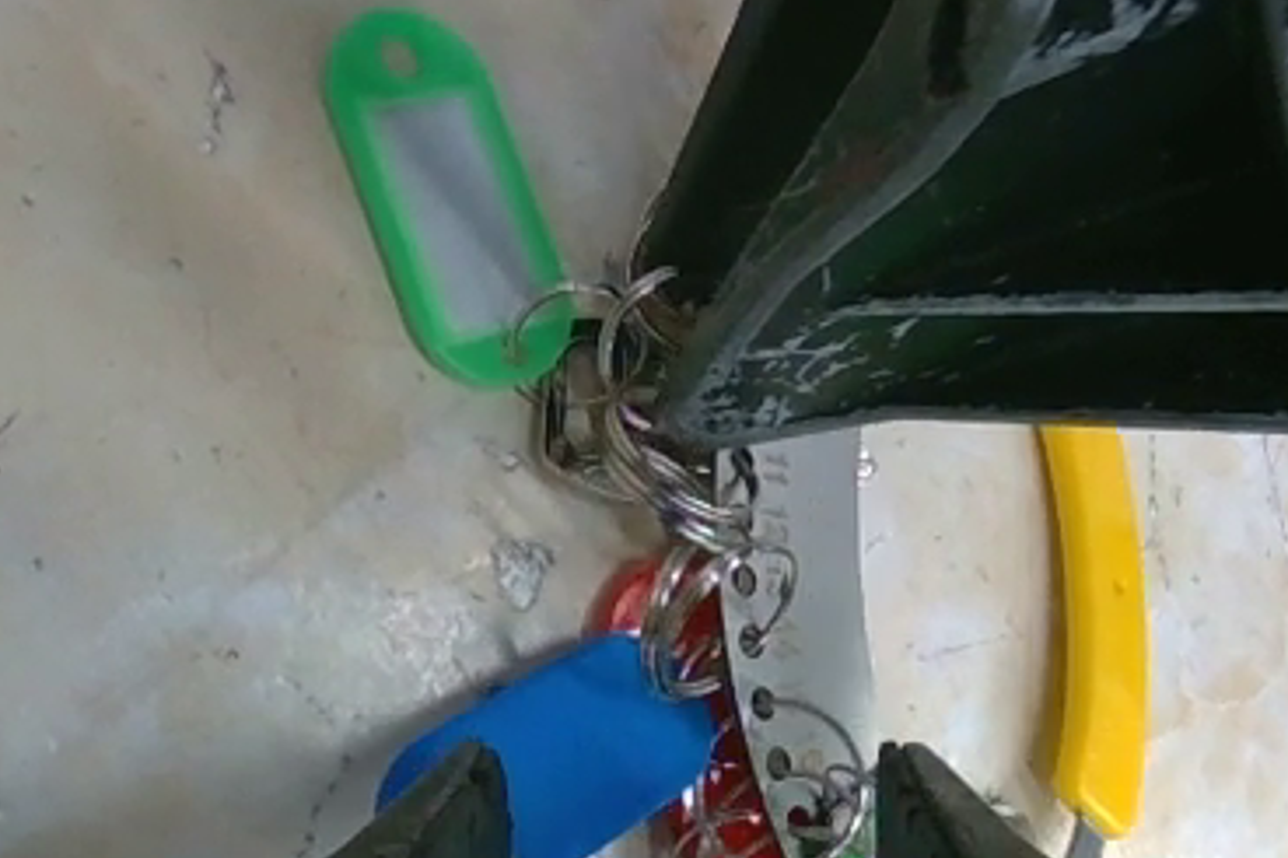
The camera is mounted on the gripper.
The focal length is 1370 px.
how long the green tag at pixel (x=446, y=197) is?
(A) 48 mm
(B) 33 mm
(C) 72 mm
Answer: A
